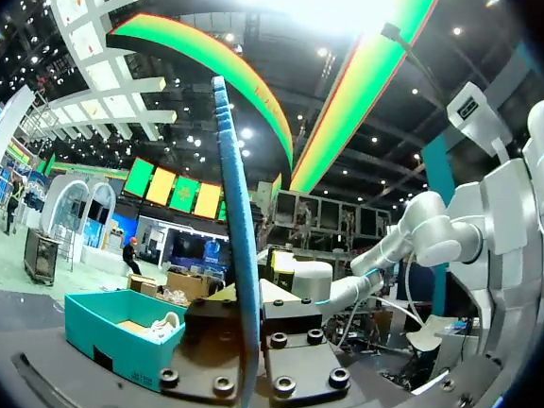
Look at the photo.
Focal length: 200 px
Pixel (x=98, y=154) appears at a camera distance of 6.30 m.
Pixel (x=301, y=60) appears at a camera distance of 4.01 m.
Pixel (x=275, y=307) appears at a camera distance of 0.07 m.
Pixel (x=317, y=43) appears at a camera distance of 3.47 m.
Pixel (x=128, y=318) appears at a camera distance of 0.54 m.
Pixel (x=156, y=133) appears at a camera distance of 5.86 m.
Measured in 3D, the distance from pixel (x=301, y=60) to pixel (x=128, y=318) is 5.47 m.
Pixel (x=208, y=219) sits 7.31 m from the camera.
